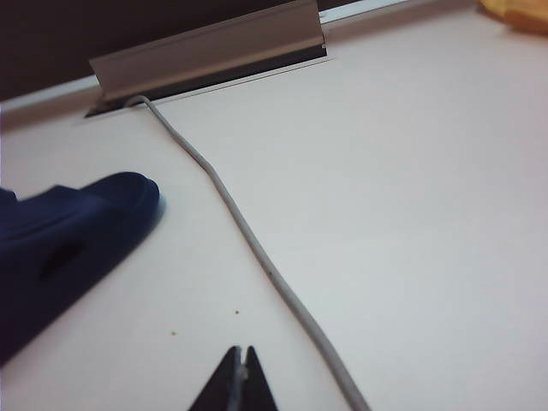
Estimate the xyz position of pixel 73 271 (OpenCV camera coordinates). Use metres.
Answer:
(-0.151, 0.049, 0.287)

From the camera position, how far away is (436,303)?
20.5 cm

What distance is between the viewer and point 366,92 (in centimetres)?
41.2

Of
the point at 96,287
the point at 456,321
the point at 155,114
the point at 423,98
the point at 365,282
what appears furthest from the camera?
the point at 155,114

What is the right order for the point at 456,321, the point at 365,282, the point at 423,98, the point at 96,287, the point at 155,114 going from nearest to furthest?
the point at 456,321
the point at 365,282
the point at 96,287
the point at 423,98
the point at 155,114

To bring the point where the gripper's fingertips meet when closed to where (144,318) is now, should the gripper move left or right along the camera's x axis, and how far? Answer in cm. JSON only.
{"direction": "left", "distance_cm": 8.1}

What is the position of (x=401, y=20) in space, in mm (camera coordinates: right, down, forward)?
(169, -254, 543)

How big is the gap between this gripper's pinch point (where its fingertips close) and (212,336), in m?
0.147

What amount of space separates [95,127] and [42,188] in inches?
5.46

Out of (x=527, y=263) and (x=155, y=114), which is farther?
(x=155, y=114)

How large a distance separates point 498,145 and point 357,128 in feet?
0.389

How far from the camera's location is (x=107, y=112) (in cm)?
58.5

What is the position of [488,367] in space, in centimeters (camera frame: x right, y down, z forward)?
(9.3, 7.2, 17.3)

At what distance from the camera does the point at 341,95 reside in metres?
0.423

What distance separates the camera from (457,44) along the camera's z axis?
0.438m

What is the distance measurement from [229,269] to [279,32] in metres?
0.433

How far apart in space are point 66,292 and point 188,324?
108 millimetres

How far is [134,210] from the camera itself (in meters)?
0.316

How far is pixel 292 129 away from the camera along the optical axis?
397 mm

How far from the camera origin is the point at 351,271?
238 mm

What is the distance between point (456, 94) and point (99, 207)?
0.322m

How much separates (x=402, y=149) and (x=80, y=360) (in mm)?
278

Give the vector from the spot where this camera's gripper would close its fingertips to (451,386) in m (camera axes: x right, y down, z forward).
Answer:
(0.085, 0.043, 0.076)

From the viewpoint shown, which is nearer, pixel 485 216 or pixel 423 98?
pixel 485 216

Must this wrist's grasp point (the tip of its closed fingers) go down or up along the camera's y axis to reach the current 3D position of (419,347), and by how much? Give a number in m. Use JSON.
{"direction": "down", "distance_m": 0.032}

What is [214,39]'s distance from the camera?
1.948 feet

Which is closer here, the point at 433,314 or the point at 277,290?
the point at 433,314
